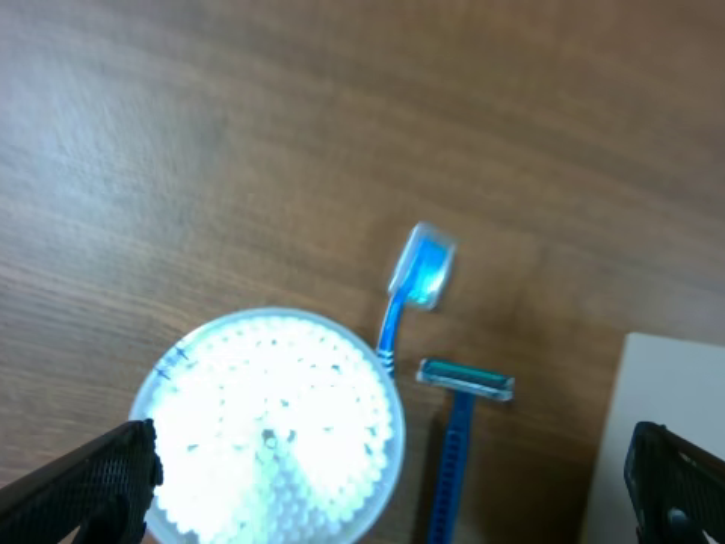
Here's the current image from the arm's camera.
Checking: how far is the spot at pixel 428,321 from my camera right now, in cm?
24.0 cm.

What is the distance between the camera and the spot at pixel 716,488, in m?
The spot at pixel 716,488 sits about 0.066 m away.

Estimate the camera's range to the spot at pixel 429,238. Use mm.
237 mm.

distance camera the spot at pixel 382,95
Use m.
Looks like 0.238 m.

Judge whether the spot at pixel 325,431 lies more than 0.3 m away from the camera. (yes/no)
no

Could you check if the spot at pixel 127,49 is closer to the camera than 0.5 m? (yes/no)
yes

